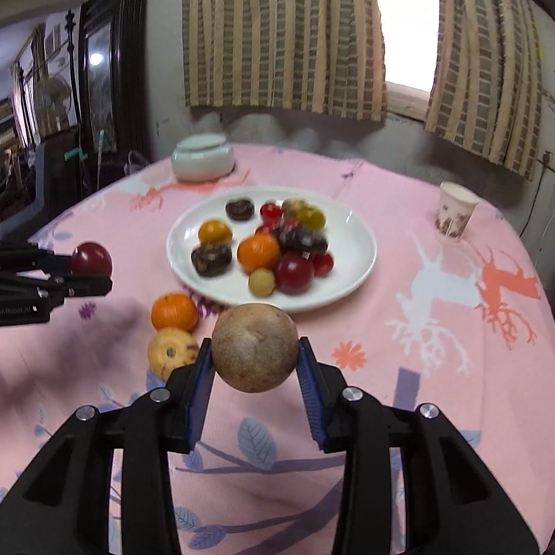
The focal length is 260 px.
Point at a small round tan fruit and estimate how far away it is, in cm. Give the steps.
Location: (255, 340)
Edge pixels: (254, 303), (254, 392)
Size in pixels = 392 − 303 = 89 px
Real size ≈ 3.8 cm
Distance = focal length × real size / size in pixels = 260 × 3.8 / 89 = 11.1 cm
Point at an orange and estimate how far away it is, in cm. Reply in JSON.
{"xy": [174, 309], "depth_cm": 22.4}
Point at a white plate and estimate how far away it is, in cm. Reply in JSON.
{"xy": [351, 239], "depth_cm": 33.2}
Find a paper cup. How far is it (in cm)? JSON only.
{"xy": [458, 201], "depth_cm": 29.9}
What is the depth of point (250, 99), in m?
0.97
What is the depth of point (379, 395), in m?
0.19
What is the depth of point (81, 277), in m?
0.16
